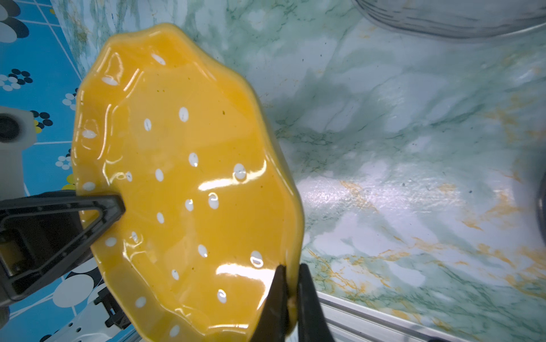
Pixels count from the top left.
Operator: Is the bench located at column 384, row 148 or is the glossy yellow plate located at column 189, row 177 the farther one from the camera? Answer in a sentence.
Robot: Of the pair the bench located at column 384, row 148 and the glossy yellow plate located at column 189, row 177, the one farther out is the bench.
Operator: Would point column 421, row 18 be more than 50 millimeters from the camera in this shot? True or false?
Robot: True.
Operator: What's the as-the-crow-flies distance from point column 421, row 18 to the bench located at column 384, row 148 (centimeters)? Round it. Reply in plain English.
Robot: Straight-line distance, point column 421, row 18 to the bench located at column 384, row 148: 8 centimeters.
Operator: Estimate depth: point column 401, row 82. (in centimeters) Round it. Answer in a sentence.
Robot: From the viewpoint of this photo, point column 401, row 82 is 14 centimeters away.
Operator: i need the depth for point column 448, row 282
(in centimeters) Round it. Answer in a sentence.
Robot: Relative to the camera, point column 448, row 282 sits at a depth of 16 centimeters.
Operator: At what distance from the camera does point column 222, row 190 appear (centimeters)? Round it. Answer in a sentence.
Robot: The distance between the lens and point column 222, row 190 is 12 centimeters.
